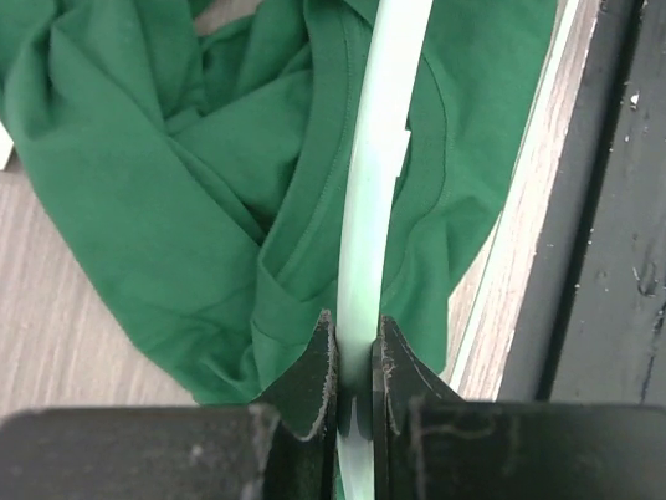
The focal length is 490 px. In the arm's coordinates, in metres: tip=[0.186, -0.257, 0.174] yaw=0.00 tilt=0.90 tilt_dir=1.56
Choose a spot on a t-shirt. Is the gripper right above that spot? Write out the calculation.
T-shirt: pixel (137, 174)
Going straight down, the gripper lands at: (361, 297)
Gap right in the picture ≈ -0.114 m
Gap up in the picture ≈ 0.066 m
Picture right, in the arm's axes = (cos(yaw), sin(yaw)) = (cos(0.00), sin(0.00)) = (1.000, 0.000)
Picture up, in the arm's axes = (-sin(yaw), cos(yaw)) = (0.000, 1.000)
Move = gap right × picture right + gap up × picture up = -0.114 × (1.000, 0.000) + 0.066 × (0.000, 1.000) = (-0.114, 0.066) m
New position = tip + move = (0.186, -0.257) + (-0.114, 0.066) = (0.072, -0.191) m
Distance to move = √((-0.114)² + 0.066²) = 0.132 m
Lined up (within 0.02 m)? 0.132 ≥ 0.02, so no
